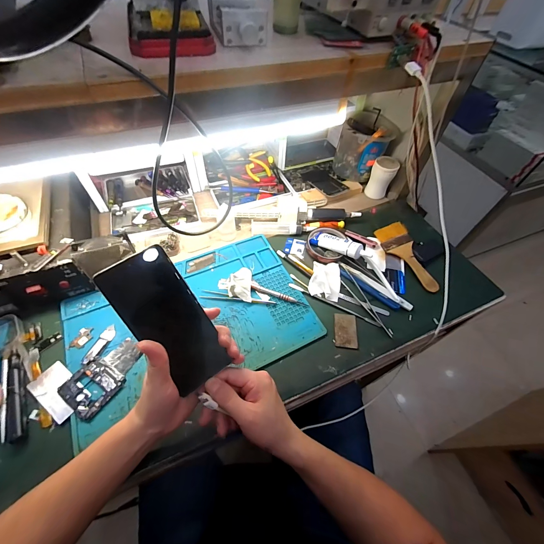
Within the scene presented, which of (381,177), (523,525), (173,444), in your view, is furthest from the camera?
(523,525)

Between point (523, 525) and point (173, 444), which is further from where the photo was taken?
point (523, 525)

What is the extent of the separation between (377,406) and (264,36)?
123.2 cm

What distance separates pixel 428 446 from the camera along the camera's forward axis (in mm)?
968

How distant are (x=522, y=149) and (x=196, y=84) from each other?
3.681ft

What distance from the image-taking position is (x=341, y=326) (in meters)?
0.44

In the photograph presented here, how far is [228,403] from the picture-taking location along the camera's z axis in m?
0.29

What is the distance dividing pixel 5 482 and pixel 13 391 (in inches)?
4.14

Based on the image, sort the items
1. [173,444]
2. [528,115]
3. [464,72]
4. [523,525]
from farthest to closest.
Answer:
[528,115] > [523,525] > [464,72] > [173,444]

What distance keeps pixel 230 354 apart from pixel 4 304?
0.36m

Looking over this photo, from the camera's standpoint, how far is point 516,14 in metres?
0.85

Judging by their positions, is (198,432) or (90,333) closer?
(198,432)

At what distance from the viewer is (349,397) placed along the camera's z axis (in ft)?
2.12

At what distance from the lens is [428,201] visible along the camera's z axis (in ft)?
3.98

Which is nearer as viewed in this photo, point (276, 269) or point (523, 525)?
point (276, 269)

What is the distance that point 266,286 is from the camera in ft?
1.59

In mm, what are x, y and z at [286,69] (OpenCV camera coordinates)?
(18, -242, 325)

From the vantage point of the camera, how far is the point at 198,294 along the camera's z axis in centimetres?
46.7

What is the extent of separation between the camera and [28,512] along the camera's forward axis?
0.799 ft

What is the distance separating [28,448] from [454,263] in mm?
741

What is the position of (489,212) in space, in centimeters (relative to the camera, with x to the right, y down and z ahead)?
(84.0, -22.4, 101.9)

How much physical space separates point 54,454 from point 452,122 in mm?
1538

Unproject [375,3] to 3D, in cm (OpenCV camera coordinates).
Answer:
(12.9, -33.1, 33.8)
